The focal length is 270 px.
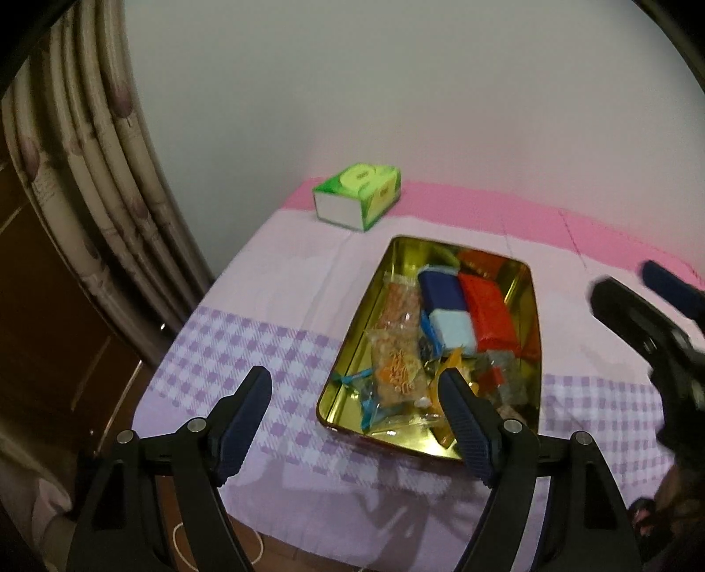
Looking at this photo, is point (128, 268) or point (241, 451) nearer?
point (241, 451)

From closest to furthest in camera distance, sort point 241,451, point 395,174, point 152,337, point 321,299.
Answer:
point 241,451 → point 321,299 → point 395,174 → point 152,337

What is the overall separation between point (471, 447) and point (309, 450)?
179 mm

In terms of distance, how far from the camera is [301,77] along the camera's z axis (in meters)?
0.396

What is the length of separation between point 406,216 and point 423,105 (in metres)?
0.222

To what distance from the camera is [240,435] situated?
0.076 metres

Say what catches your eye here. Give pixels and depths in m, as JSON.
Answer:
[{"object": "cloth", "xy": [282, 308], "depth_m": 0.321}]

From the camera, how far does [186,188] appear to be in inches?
27.07

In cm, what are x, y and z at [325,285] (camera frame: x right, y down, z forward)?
(-3.5, -1.6, 34.1)

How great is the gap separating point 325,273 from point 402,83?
37.5 centimetres

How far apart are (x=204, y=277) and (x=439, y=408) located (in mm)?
1014

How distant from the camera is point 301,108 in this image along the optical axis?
0.452m

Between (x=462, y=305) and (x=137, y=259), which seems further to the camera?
(x=137, y=259)

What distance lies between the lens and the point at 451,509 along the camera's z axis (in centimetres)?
16.2

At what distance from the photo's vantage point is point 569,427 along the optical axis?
0.602ft

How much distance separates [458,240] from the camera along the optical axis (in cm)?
38.6

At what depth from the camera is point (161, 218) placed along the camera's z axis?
70.2 centimetres

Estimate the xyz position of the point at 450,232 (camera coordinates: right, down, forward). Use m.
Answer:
(0.152, -0.104, 0.400)
